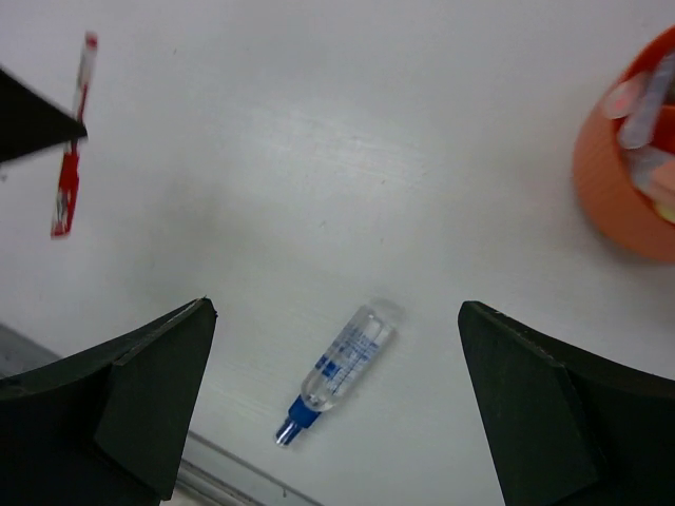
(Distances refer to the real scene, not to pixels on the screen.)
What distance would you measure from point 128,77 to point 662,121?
0.459 m

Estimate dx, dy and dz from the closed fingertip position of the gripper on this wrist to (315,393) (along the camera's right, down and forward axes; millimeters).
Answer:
(-14, 90, 175)

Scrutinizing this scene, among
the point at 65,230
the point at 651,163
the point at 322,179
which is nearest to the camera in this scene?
the point at 651,163

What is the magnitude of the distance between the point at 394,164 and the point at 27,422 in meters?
0.325

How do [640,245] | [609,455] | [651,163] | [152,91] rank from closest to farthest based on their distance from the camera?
[609,455] < [651,163] < [640,245] < [152,91]

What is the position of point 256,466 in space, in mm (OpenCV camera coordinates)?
(-65, 181, 347)

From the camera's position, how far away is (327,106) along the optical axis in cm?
37.6

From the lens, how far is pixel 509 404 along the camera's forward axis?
0.343 feet

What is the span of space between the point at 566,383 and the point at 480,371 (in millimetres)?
49

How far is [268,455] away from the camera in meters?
0.346

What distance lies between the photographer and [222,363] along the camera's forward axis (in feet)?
1.199

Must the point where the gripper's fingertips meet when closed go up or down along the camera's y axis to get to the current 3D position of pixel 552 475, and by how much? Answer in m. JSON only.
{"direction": "down", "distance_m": 0.026}

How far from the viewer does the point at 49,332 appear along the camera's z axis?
408 millimetres

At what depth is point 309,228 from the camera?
14.34 inches

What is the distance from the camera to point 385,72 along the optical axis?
368 millimetres

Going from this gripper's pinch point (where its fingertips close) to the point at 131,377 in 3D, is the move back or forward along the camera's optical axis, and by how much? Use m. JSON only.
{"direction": "back", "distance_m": 0.057}

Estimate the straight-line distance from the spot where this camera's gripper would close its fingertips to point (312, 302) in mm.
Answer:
208

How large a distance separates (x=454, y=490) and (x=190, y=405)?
26.6 cm

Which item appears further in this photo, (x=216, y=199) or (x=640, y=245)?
(x=216, y=199)

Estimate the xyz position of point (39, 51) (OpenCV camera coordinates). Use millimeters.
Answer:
(-327, -223, 457)

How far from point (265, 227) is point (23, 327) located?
274mm

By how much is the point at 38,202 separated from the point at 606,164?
20.00 inches

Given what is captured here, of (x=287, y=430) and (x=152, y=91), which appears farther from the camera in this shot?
(x=152, y=91)

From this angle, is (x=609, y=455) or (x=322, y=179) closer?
(x=609, y=455)

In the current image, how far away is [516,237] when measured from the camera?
32.7 centimetres

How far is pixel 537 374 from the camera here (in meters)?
0.090

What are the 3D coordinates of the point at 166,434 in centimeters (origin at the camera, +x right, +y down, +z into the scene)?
(-4.5, 4.9, 11.0)
